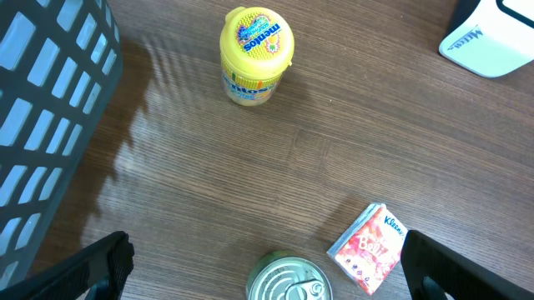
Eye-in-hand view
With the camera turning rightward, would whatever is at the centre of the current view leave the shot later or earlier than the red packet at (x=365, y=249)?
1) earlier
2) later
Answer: 1
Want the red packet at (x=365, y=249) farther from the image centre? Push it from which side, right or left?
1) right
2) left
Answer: 2
